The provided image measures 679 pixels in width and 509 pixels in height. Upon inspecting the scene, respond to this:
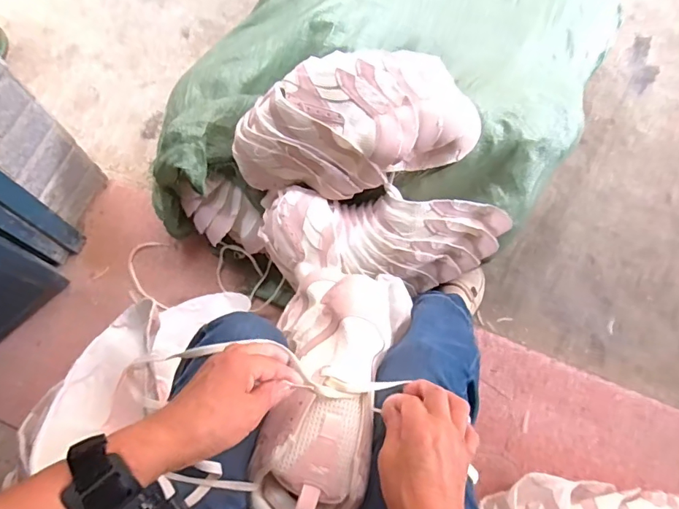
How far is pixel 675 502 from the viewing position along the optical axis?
0.760 metres

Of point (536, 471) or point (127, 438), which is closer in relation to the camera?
point (127, 438)

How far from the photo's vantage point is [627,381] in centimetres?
89.0

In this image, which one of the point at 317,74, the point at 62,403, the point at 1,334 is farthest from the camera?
the point at 1,334

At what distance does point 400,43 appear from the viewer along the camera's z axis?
0.854m

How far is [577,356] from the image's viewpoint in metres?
0.913

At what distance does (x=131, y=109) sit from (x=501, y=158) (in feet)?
2.883

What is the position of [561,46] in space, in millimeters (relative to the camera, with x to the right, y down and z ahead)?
(394, -370, 834)

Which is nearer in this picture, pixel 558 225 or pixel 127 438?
pixel 127 438

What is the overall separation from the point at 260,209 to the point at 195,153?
146mm

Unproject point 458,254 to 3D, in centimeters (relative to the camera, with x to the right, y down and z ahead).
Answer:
(19.3, 0.1, 76.5)

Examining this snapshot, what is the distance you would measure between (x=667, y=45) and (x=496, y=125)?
2.857 ft

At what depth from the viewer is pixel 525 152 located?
0.791m

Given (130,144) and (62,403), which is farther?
(130,144)

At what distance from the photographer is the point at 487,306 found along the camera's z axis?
0.960m

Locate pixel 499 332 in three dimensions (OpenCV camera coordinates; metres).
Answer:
(0.318, 0.156, 0.934)

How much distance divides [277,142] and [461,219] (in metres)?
0.308

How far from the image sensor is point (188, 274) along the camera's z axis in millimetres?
967

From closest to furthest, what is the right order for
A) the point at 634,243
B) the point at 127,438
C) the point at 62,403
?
1. the point at 127,438
2. the point at 62,403
3. the point at 634,243

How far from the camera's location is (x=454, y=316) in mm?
703

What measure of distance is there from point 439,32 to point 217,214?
0.524 metres

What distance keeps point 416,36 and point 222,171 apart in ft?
1.411

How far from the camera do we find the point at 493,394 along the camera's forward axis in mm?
861
